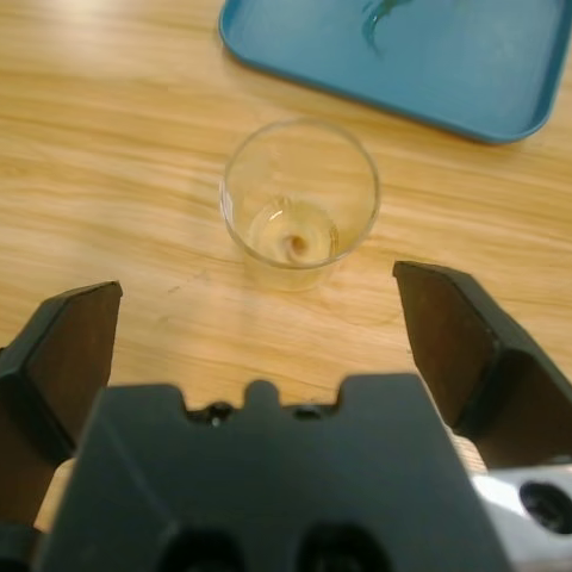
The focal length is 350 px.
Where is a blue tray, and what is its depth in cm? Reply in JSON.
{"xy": [465, 66], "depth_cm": 24.7}
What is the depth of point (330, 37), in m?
0.259
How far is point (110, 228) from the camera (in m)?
0.253
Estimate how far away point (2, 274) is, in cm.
25.4
